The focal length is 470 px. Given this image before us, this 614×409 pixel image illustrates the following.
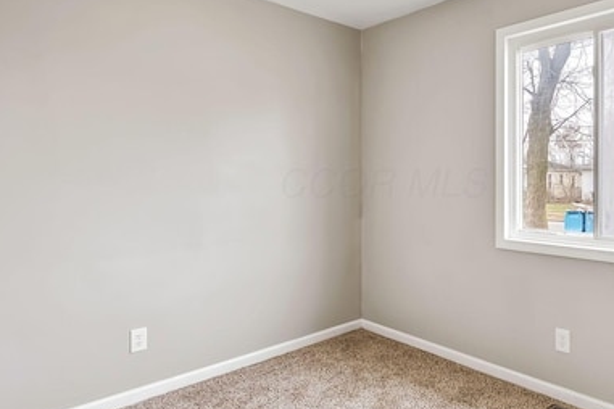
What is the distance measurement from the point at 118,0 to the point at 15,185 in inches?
40.5

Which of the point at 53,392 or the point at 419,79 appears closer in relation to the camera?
the point at 53,392

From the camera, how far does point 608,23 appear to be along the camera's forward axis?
6.93ft

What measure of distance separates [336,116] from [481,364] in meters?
1.95

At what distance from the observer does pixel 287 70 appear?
319cm

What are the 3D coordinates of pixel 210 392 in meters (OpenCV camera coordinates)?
(-0.50, 1.02, 2.77)

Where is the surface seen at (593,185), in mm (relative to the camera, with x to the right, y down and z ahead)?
(1493, -94, 2257)

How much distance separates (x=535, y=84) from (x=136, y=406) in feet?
9.06

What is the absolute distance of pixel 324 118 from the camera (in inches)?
134

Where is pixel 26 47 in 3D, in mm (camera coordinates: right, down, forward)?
(-1233, -714, 2337)

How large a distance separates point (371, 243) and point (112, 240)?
1777 mm

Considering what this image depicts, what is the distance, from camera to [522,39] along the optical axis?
252 cm

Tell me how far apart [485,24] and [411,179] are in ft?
3.66

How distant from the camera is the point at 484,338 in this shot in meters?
2.79

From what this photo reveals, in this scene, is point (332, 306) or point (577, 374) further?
point (332, 306)

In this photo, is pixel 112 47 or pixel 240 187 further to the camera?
pixel 240 187

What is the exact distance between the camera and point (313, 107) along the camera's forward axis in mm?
3339

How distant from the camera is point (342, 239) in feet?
11.7

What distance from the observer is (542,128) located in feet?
8.21

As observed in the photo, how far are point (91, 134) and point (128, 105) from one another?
23cm

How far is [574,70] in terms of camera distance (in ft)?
7.63
